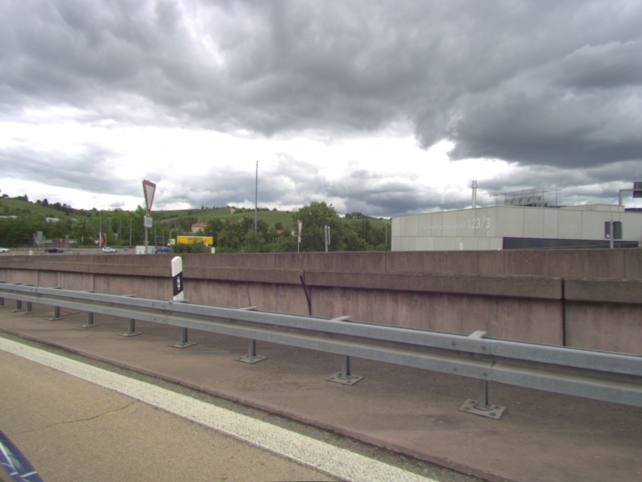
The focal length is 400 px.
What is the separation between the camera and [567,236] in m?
53.7

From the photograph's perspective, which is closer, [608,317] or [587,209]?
[608,317]

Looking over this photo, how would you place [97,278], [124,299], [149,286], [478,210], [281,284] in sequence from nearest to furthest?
[281,284]
[149,286]
[124,299]
[97,278]
[478,210]

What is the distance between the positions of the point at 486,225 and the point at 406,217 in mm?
24825

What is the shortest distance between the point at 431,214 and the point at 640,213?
93.2 ft

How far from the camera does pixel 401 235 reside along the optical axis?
7989 centimetres

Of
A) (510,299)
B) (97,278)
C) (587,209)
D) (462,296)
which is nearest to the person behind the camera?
(510,299)

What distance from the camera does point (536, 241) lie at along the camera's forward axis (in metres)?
52.7

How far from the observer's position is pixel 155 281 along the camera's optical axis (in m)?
7.52

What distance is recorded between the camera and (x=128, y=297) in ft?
26.3

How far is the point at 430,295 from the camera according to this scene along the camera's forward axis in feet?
14.6

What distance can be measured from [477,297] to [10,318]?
8.86 meters

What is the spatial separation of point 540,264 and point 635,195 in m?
79.7

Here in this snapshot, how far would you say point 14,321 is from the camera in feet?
25.1

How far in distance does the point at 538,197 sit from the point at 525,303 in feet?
278

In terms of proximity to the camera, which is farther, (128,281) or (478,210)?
(478,210)

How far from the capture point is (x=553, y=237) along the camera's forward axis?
53.2 meters

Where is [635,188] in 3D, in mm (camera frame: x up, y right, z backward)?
(8907, 55273, -71300)

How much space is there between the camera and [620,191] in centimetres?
7160

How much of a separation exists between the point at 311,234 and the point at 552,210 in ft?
131

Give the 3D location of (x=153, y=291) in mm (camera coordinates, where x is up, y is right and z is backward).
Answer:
(-921, -3177, -7536)

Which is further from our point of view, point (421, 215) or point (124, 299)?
point (421, 215)

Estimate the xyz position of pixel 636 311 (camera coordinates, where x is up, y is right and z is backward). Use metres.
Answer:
(-0.58, 2.69, -3.46)
